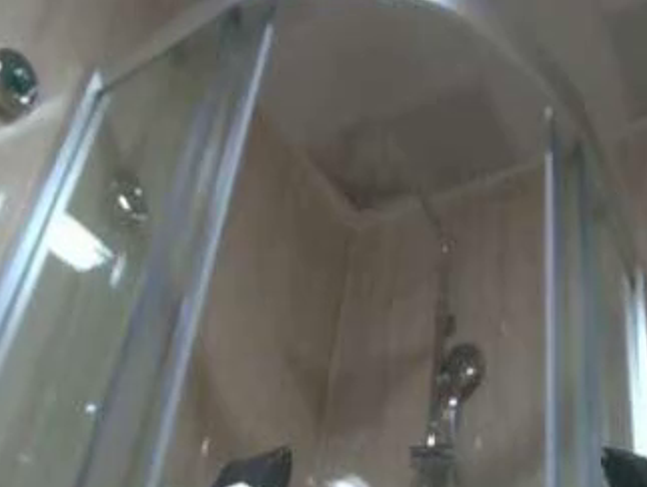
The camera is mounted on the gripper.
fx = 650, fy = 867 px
Find which of pixel (159,135) and pixel (311,307) lies farther from the camera. pixel (311,307)
Find which of pixel (347,45) and pixel (21,191) lies farther from the camera. pixel (347,45)
Find which of pixel (635,273) and pixel (383,397) lies farther from the camera. pixel (383,397)
Depth estimate for pixel (561,39), please. roughly 1.45 metres
how far apart pixel (635,273) and pixel (561,39) roughly 0.44 metres
